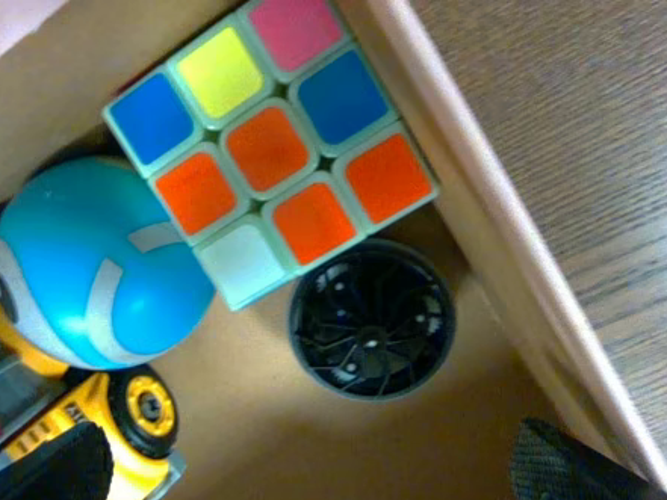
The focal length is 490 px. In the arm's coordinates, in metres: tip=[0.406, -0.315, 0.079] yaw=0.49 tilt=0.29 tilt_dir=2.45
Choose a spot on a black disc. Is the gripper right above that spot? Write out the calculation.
Black disc: pixel (371, 310)
Spot straight below the gripper: (334, 347)
Error right in the picture ≈ 0.011 m
Error up in the picture ≈ 0.012 m
Picture right, in the arm's axes = (cos(yaw), sin(yaw)) = (cos(0.49), sin(0.49)) = (0.882, 0.471)
Picture up, in the arm's axes = (-sin(yaw), cos(yaw)) = (-0.471, 0.882)
Move = error right · picture right + error up · picture up = 0.011 · (0.882, 0.471) + 0.012 · (-0.471, 0.882) = (0.004, 0.016) m
Target = tip + move = (0.406, -0.315) + (0.004, 0.016) = (0.410, -0.299) m
Distance to move = √(0.004² + 0.016²) = 0.016 m
Lined up (within 0.02 m)? 0.016 < 0.02, so yes
